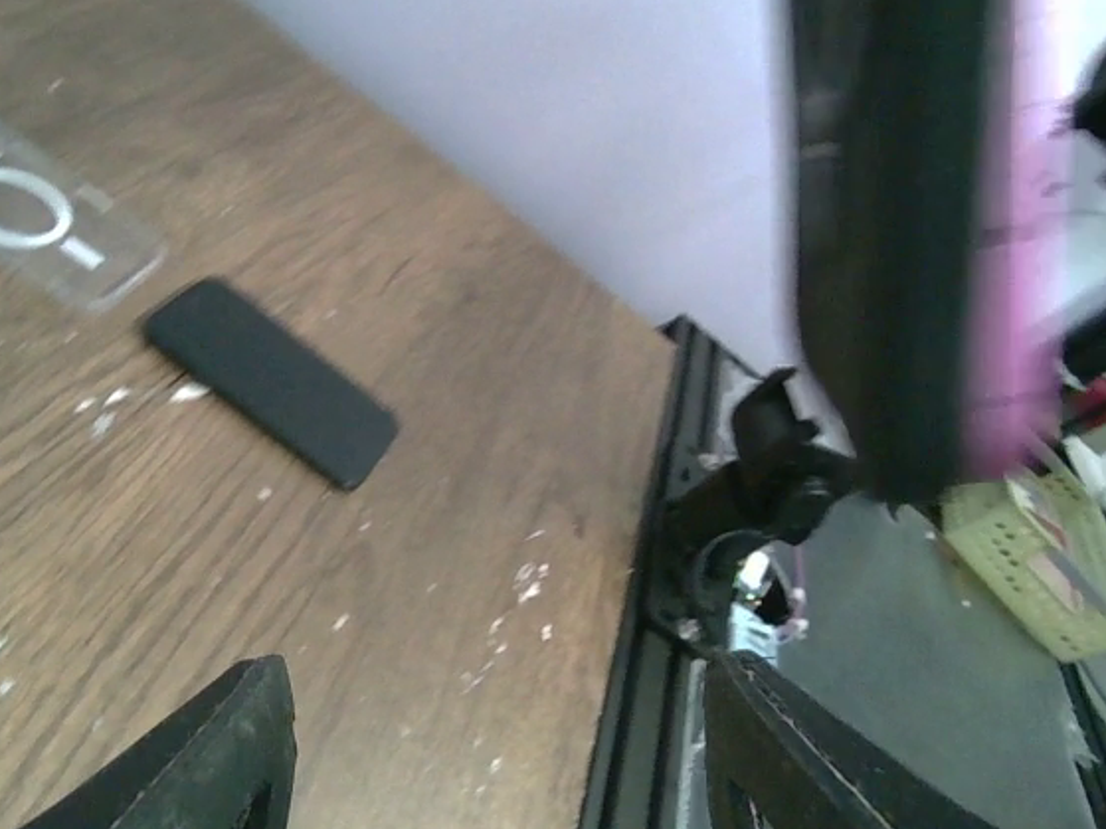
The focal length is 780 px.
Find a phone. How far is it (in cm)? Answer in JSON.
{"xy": [236, 351], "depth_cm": 44.2}
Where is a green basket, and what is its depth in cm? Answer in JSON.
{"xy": [1031, 535], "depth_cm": 79.1}
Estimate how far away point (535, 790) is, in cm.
39.0
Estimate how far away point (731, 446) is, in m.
0.706
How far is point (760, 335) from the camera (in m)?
0.815
